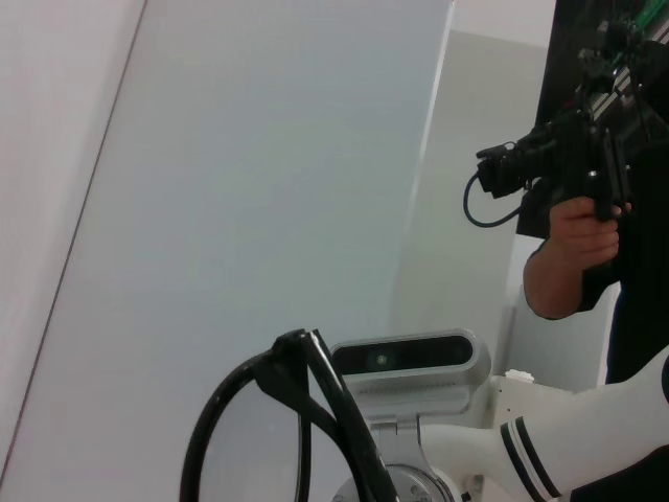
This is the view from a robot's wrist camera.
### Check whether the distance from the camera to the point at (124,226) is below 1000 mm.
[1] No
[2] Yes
[2] Yes

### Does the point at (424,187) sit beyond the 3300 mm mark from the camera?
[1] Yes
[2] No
[2] No

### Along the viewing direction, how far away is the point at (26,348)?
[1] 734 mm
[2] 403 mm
[1] 734 mm

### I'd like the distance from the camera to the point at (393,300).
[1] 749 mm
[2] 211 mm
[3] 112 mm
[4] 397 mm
[1] 749 mm

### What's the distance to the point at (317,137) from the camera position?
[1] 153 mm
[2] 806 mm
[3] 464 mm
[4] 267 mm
[2] 806 mm

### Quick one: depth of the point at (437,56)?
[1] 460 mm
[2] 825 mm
[2] 825 mm

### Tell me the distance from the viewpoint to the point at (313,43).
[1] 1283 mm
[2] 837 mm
[2] 837 mm

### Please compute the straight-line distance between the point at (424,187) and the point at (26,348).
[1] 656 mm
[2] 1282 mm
[2] 1282 mm

